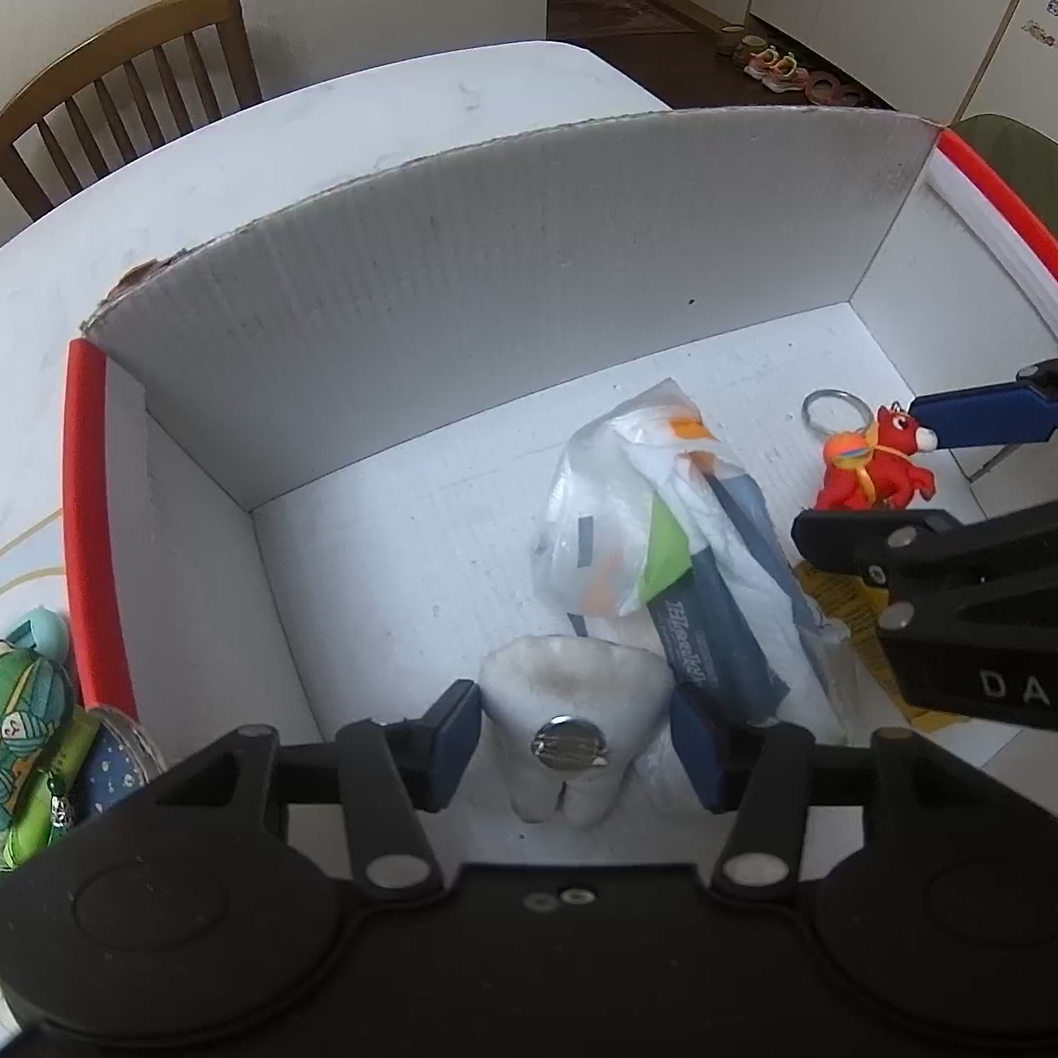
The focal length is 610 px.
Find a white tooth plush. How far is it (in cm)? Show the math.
Location: (617, 688)
Edge pixels: (492, 721), (650, 741)
Size in pixels = √((650 - 492)² + (741 - 721)²) = 159 px
True size ≈ 4.0 cm
Distance = focal length × true size / size in pixels = 610 × 4.0 / 159 = 15.3 cm
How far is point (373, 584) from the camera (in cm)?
19.1
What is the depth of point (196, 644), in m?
0.118
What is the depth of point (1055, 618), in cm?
7.4
